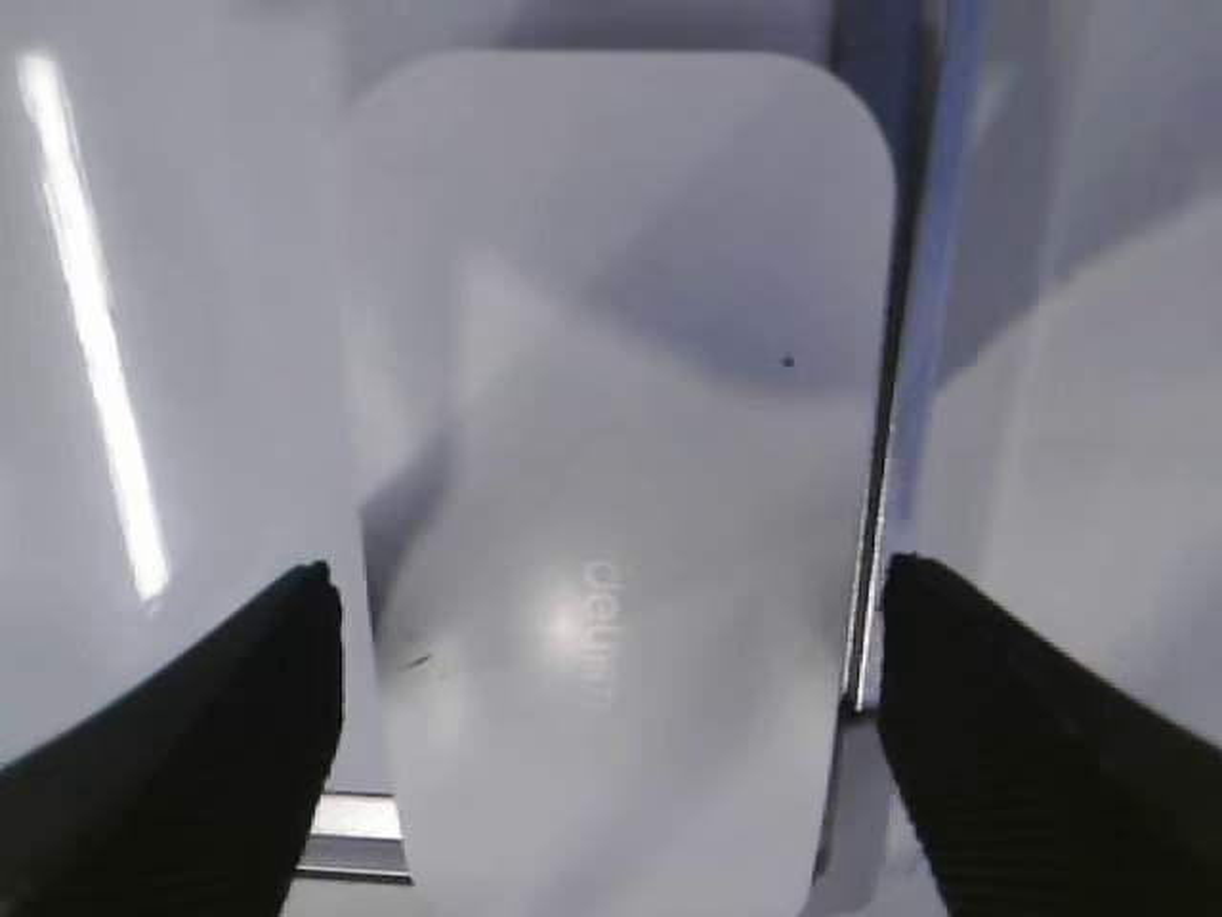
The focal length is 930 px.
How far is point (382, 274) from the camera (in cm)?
11.2
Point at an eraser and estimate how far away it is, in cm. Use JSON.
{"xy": [621, 478], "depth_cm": 11.6}
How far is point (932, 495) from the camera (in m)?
0.158
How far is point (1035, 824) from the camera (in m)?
0.081
